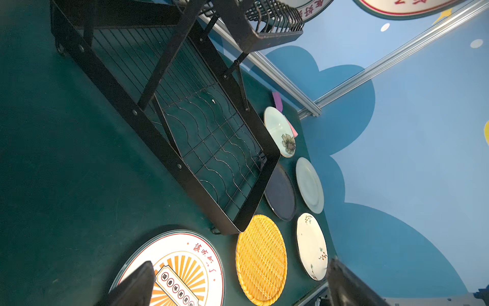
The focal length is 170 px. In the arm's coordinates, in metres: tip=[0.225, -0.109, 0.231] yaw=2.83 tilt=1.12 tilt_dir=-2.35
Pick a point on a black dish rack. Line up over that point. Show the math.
Black dish rack: pixel (141, 48)
Where the gripper would land: (132, 267)
Error right in the image ≈ -0.075 m (measured parallel to the ground, though from here the point appears right of the landing spot)
Error up in the image ≈ 0.361 m
Image right, in the arm's axes = (cos(yaw), sin(yaw)) = (cos(2.83), sin(2.83)) = (-0.952, 0.307)
Image up, in the arm's axes = (-sin(yaw), cos(yaw)) = (-0.307, -0.952)
Move = error right × image right + error up × image up = -0.075 × (-0.952, 0.307) + 0.361 × (-0.307, -0.952) = (-0.039, -0.367) m
New position = tip + move = (0.225, -0.109) + (-0.039, -0.367) = (0.186, -0.476) m
Distance to move = √((-0.039)² + (-0.367)²) = 0.369 m
Lined up to begin with (within 0.02 m)? 0.369 ≥ 0.02, so no
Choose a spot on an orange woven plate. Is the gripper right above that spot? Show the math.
Orange woven plate: pixel (260, 246)
Where the gripper would land: (132, 267)
Error right in the image ≈ 0.272 m
Error up in the image ≈ 0.036 m
Image right, in the arm's axes = (cos(yaw), sin(yaw)) = (cos(2.83), sin(2.83)) = (-0.952, 0.307)
Image up, in the arm's axes = (-sin(yaw), cos(yaw)) = (-0.307, -0.952)
Move = error right × image right + error up × image up = 0.272 × (-0.952, 0.307) + 0.036 × (-0.307, -0.952) = (-0.270, 0.049) m
New position = tip + move = (0.225, -0.109) + (-0.270, 0.049) = (-0.045, -0.060) m
Distance to move = √((-0.270)² + 0.049²) = 0.274 m
Lined up (within 0.02 m)? 0.274 ≥ 0.02, so no
